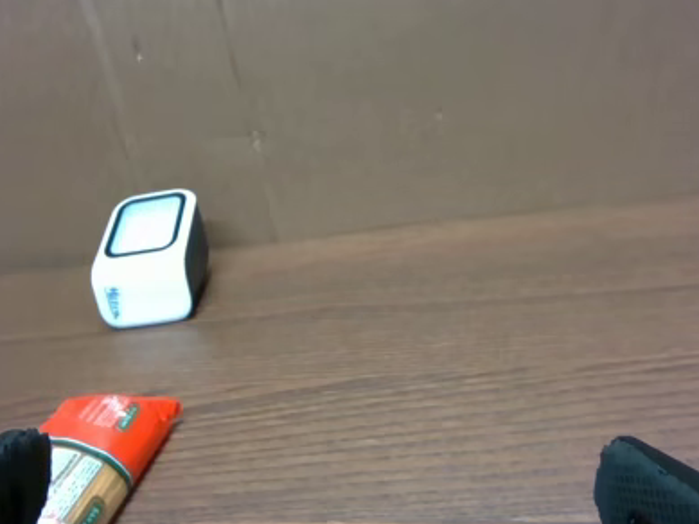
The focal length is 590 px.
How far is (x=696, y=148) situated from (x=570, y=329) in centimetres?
27.4

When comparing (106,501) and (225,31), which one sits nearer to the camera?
(106,501)

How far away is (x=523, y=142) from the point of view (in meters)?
0.585

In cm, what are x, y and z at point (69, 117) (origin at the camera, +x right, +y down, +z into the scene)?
(-31.1, -16.0, 62.6)

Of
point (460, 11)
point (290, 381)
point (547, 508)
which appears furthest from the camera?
point (460, 11)

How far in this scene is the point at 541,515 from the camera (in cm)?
29.5

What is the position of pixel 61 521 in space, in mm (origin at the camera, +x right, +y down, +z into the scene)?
(-151, 137, 300)

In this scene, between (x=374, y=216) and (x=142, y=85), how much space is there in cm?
28.3

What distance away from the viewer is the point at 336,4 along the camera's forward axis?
21.44 inches

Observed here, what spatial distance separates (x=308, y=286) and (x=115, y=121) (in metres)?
0.288

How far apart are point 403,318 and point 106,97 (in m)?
0.401

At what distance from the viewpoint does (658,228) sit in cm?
53.8

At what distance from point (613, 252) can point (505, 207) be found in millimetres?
131

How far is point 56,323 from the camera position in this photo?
56.7 centimetres

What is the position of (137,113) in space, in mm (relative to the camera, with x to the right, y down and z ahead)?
(-229, -160, 615)

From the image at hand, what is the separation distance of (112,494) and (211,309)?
23.2 cm

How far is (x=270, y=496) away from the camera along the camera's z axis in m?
0.333

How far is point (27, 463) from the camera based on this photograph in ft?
0.291

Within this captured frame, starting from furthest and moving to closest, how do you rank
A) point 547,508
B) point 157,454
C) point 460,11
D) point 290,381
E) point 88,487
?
point 460,11 > point 290,381 > point 157,454 > point 88,487 > point 547,508

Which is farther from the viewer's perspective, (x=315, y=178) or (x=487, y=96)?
(x=315, y=178)

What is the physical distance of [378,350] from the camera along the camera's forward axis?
0.441 m

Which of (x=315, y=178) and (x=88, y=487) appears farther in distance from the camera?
(x=315, y=178)

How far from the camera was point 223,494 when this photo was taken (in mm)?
339
